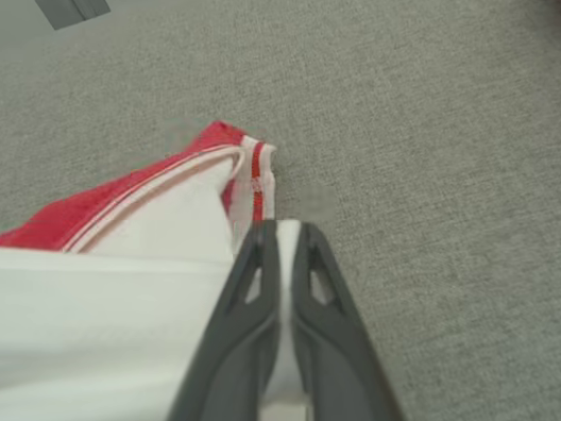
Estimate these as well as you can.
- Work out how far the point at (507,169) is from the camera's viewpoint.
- ~6.7 inches
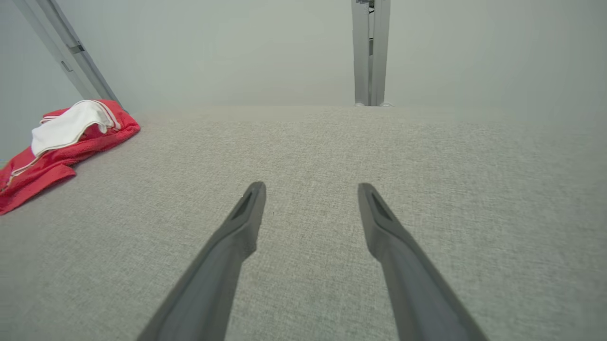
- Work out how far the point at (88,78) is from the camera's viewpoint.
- ~33.0 inches
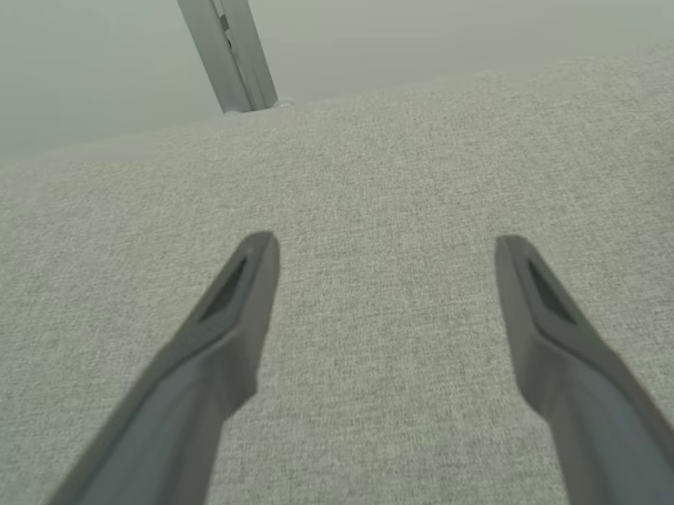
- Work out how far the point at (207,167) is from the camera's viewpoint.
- ~13.3 inches
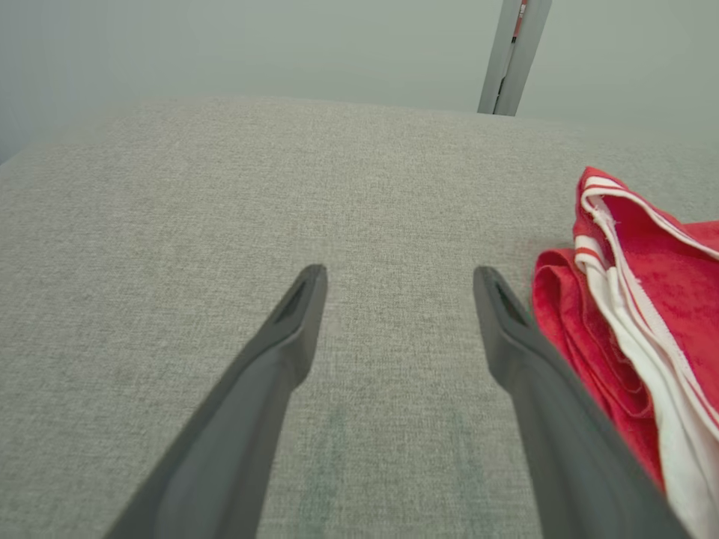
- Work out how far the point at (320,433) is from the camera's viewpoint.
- ~5.8 inches
